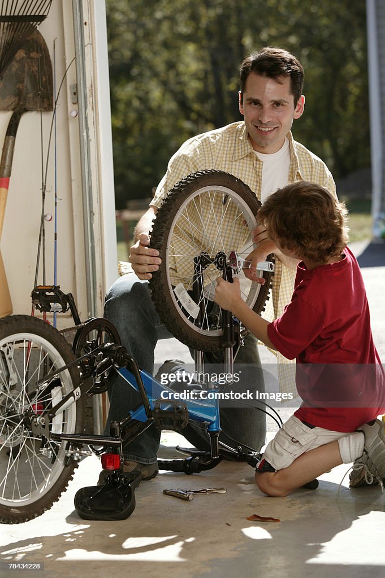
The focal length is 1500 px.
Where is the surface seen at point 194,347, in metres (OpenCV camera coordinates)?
(0.01, 0.21, 5.28)

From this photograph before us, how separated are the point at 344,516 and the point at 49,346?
1.08 metres

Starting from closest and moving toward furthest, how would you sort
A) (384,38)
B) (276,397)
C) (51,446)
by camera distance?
(51,446) < (276,397) < (384,38)

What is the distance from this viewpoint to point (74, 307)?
5152mm

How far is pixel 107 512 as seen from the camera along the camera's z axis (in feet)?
15.7

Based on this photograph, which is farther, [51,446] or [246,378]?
[246,378]

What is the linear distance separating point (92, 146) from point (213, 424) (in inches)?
63.8

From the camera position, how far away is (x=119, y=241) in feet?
78.3

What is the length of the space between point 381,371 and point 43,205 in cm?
187

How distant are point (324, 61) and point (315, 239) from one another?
31.3 m

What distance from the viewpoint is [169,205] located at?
4953mm

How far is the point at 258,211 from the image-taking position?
520 cm

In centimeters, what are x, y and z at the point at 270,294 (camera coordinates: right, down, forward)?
(32, 2, 617)

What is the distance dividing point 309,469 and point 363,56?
30629 millimetres

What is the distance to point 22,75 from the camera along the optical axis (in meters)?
6.33

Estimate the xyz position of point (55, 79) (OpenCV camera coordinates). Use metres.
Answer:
(-0.58, -0.89, 6.34)

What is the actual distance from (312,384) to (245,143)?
1.19 meters

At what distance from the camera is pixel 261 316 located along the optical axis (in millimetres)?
5590

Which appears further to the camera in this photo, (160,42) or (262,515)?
(160,42)

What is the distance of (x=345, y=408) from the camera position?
201 inches

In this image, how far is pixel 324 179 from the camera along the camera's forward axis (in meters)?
6.03

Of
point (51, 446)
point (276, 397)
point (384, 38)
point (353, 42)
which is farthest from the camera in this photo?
point (353, 42)

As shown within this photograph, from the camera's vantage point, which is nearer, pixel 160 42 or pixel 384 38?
pixel 384 38
